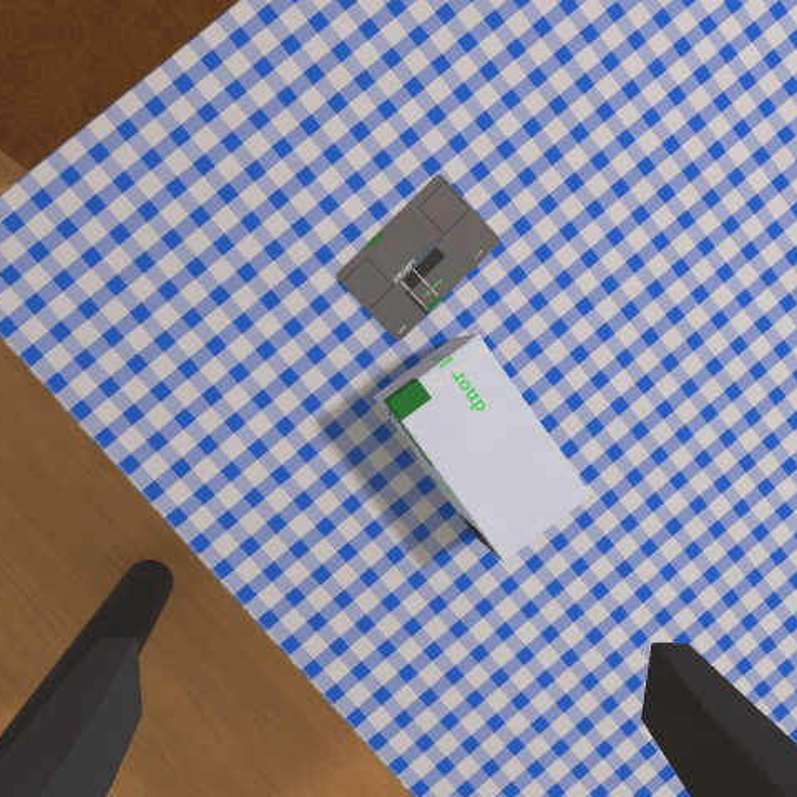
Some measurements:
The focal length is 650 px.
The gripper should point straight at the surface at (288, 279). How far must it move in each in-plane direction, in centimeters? left by 4.0 cm, up by 5.3 cm
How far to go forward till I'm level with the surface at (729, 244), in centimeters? about 31.0 cm
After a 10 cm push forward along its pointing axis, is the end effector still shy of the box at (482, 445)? yes
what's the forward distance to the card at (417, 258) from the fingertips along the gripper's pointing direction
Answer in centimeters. about 29.2 cm
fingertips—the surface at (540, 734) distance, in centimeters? about 35.4 cm
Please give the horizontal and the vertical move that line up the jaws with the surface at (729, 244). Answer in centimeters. right by 22.8 cm, up by 7.2 cm
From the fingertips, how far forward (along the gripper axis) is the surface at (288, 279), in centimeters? about 28.5 cm
